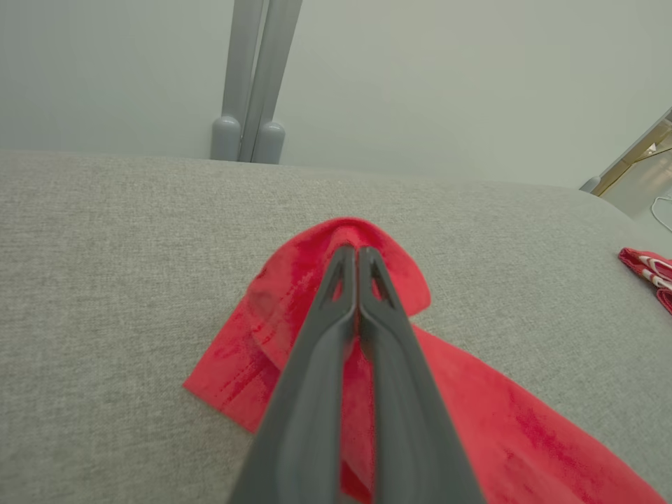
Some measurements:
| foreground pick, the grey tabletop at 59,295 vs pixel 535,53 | The grey tabletop at 59,295 |
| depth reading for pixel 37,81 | 15.1 inches |
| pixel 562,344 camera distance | 9.0 inches |
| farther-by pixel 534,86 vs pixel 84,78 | 8.3 inches |
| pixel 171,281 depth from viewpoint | 6.5 inches |
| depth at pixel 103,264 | 6.3 inches |
